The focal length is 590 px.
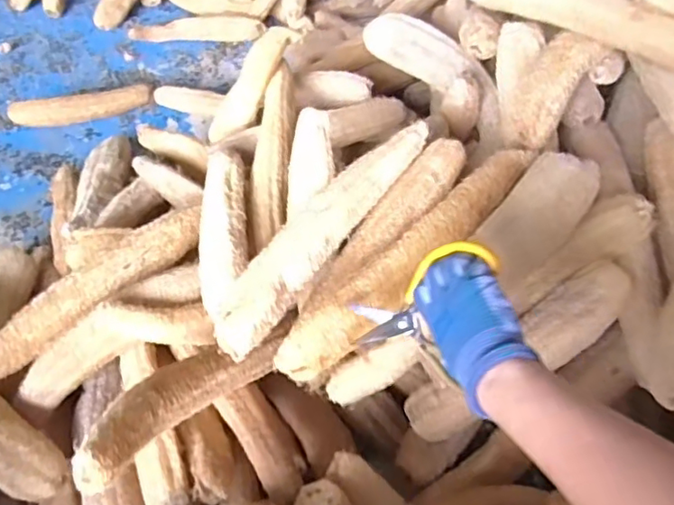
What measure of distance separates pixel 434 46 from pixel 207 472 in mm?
848

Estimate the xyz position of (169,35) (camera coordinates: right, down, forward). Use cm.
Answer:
(-51.2, -66.1, 176.3)

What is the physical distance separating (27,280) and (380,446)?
2.145 feet

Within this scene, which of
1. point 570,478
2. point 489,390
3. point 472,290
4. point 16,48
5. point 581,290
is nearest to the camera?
point 570,478

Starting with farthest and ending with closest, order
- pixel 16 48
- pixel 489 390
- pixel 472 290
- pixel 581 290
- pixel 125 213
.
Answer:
1. pixel 16 48
2. pixel 125 213
3. pixel 581 290
4. pixel 472 290
5. pixel 489 390

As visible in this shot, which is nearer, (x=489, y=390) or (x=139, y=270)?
(x=489, y=390)

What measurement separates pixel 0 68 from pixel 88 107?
0.416m

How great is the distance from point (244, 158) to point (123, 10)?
1125 millimetres

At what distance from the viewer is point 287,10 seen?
5.983ft

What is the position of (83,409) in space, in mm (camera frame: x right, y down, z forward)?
(-351, 217, 812)

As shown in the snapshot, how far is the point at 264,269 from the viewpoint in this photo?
2.327ft

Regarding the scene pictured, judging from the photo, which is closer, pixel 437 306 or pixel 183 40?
pixel 437 306

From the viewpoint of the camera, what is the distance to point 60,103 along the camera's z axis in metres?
1.436

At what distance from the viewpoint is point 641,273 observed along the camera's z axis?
2.507ft

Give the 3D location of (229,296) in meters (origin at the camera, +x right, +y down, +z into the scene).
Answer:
(-0.133, 0.053, 0.726)

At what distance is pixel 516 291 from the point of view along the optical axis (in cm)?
81.8

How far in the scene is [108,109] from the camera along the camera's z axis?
1481 mm

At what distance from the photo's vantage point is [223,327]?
68.4cm

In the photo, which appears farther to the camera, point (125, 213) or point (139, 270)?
point (125, 213)

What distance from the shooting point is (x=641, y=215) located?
0.728 m

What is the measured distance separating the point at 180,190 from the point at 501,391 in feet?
2.442

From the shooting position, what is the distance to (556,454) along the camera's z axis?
0.392m

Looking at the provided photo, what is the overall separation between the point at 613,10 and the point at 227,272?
0.620m
